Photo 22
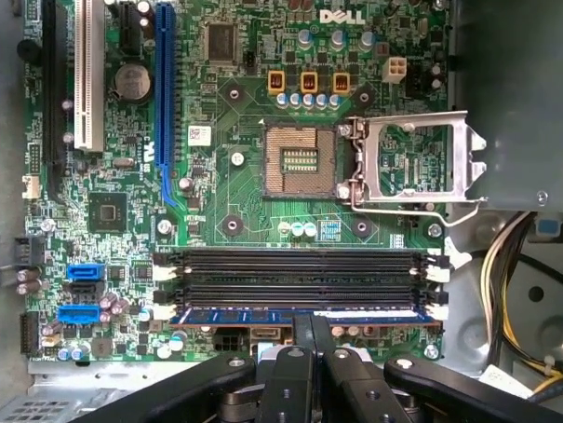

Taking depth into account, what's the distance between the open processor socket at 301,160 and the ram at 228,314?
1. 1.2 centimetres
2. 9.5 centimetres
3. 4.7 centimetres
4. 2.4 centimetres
2. 9.5 centimetres
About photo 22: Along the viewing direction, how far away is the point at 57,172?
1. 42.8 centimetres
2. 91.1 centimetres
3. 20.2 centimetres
3. 20.2 centimetres
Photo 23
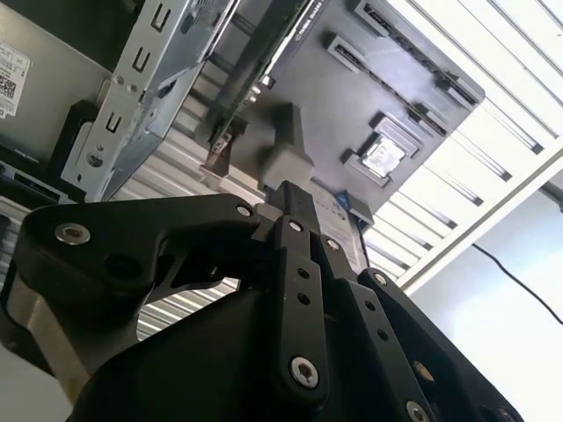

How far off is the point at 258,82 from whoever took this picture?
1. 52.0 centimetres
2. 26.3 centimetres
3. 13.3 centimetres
2. 26.3 centimetres
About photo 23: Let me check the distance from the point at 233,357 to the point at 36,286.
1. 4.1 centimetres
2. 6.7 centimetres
1. 4.1 centimetres
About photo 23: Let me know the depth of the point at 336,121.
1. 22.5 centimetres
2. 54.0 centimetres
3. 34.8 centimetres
3. 34.8 centimetres
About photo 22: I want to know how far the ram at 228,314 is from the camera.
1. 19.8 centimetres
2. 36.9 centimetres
1. 19.8 centimetres
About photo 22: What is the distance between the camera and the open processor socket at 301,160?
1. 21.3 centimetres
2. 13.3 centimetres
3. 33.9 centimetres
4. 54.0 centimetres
1. 21.3 centimetres
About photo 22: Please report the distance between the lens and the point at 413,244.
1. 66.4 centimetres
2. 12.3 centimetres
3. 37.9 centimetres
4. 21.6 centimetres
4. 21.6 centimetres
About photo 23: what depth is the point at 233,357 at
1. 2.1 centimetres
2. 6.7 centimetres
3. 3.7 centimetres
2. 6.7 centimetres
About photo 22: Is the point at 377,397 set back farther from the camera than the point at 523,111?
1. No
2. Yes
1. No
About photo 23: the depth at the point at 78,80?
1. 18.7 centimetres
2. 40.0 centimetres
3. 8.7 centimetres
1. 18.7 centimetres
